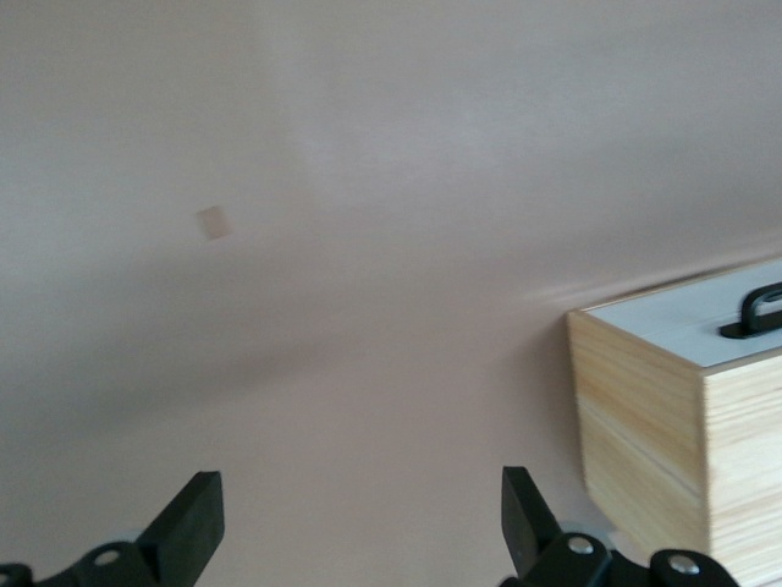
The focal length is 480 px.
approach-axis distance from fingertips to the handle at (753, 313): 9.7 in
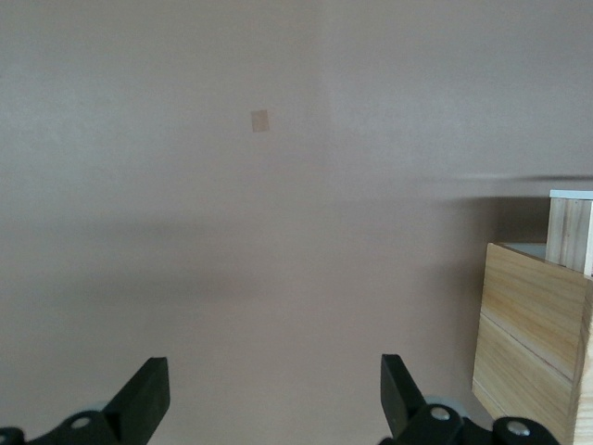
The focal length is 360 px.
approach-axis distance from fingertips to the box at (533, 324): 11.0 in
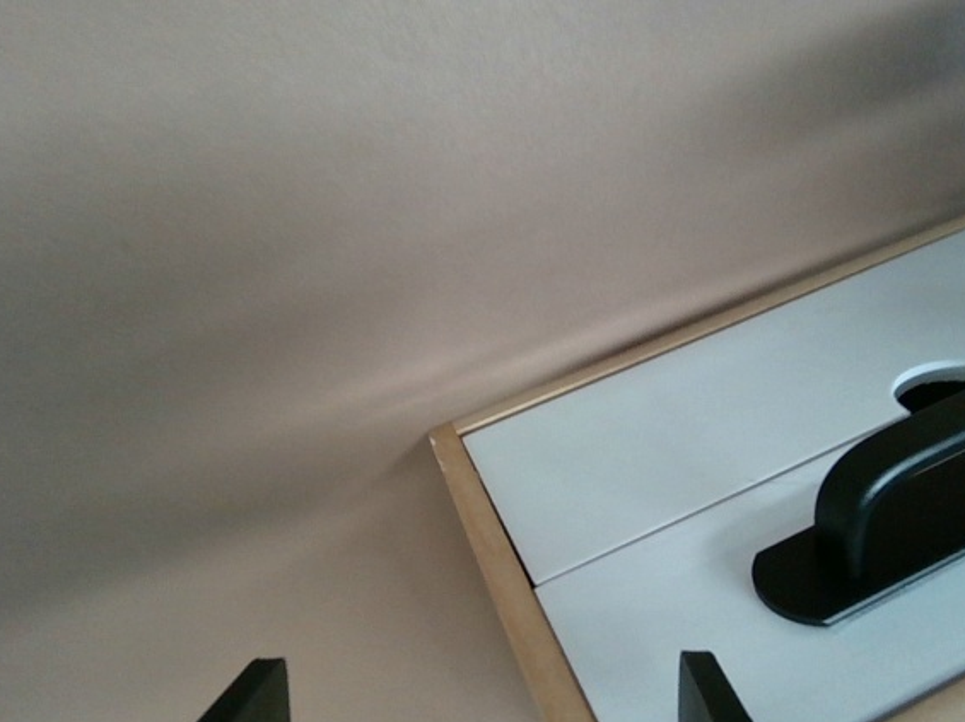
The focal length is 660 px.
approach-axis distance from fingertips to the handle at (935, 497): 1.6 in
